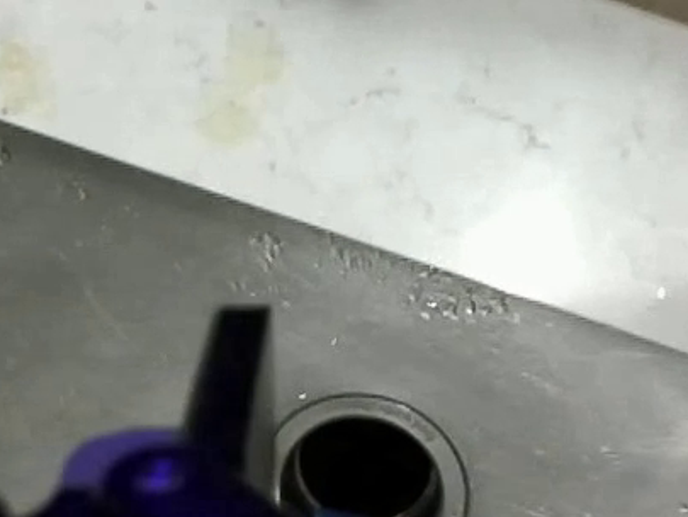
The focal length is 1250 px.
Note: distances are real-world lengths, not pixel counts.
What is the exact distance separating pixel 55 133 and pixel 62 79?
0.017 meters

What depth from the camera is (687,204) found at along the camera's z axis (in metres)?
0.376

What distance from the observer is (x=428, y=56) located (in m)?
0.371

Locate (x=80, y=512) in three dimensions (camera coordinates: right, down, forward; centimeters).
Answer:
(-2.4, 2.3, 11.7)

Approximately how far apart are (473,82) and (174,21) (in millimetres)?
92

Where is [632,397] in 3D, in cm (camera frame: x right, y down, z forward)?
(15.1, 7.2, 65.0)

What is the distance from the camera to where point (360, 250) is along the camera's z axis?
2.078ft

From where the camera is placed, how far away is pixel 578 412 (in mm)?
654

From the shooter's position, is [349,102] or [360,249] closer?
[349,102]

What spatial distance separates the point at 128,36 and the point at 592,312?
165 mm

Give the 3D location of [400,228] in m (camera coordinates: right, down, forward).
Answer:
(0.017, -0.009, 0.384)

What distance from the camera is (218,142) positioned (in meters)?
0.382

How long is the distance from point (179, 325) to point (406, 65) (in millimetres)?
312

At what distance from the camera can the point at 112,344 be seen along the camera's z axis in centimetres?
65.4

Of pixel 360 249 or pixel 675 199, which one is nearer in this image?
pixel 675 199

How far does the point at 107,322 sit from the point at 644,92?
362mm

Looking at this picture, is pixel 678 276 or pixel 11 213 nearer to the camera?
pixel 678 276

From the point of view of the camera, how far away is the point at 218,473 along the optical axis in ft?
0.386

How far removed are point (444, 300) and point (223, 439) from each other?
518mm

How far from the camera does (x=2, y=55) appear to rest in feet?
1.247

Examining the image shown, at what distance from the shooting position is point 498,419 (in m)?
0.658
